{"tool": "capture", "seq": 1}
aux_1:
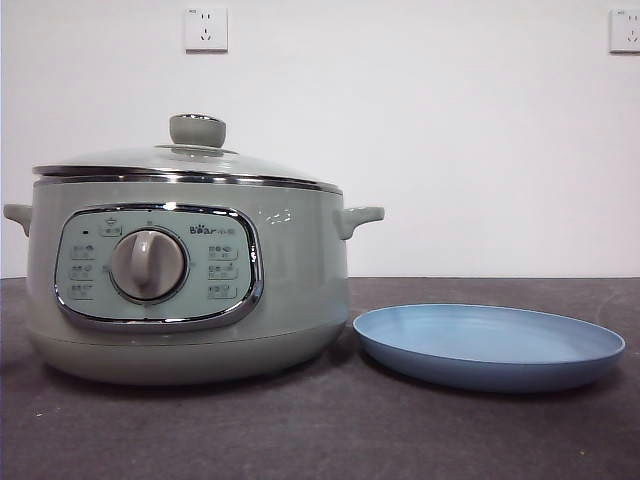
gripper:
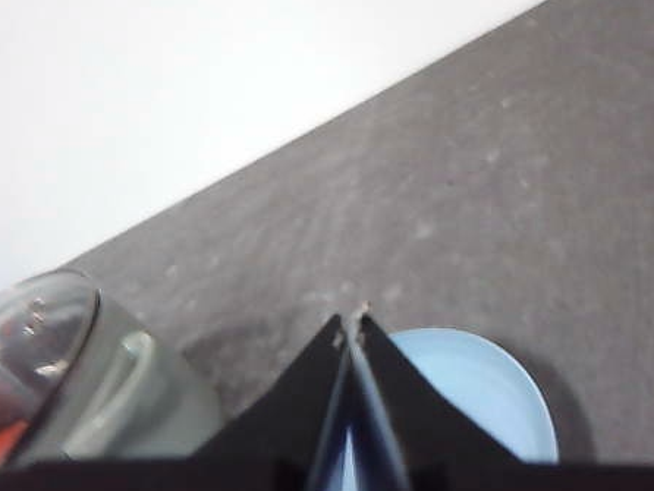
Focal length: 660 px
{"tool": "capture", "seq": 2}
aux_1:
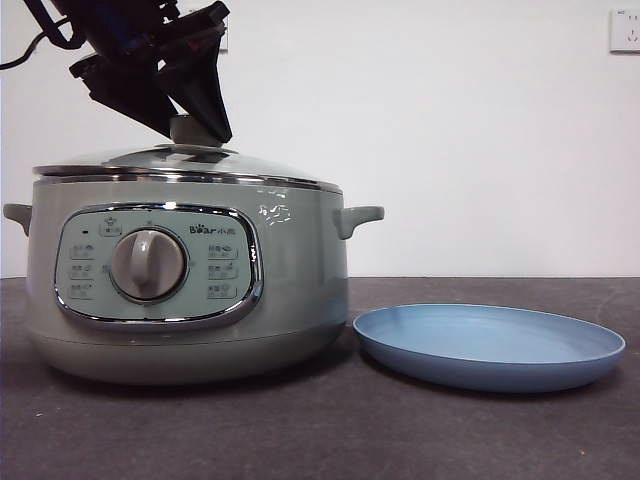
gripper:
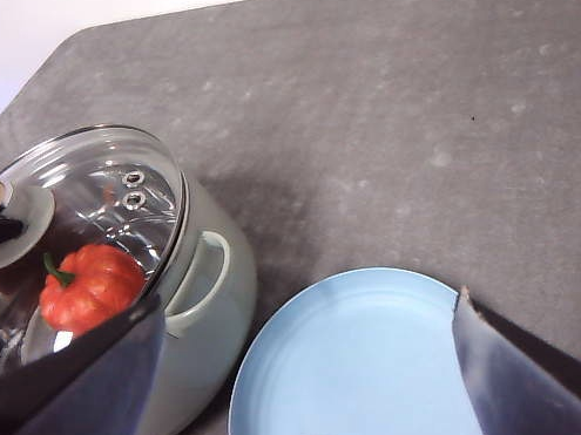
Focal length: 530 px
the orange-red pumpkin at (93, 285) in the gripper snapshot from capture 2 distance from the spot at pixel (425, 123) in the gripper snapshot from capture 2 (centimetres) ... 34
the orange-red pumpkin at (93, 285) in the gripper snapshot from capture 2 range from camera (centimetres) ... 41
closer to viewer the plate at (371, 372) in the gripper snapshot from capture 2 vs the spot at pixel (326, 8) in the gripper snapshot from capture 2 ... plate at (371, 372) in the gripper snapshot from capture 2
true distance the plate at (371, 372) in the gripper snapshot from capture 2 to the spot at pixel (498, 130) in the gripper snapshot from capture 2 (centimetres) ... 25
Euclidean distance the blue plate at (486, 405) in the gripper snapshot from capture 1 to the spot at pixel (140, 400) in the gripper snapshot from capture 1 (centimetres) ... 18
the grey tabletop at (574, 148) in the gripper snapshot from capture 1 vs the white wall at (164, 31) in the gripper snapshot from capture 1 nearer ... grey tabletop
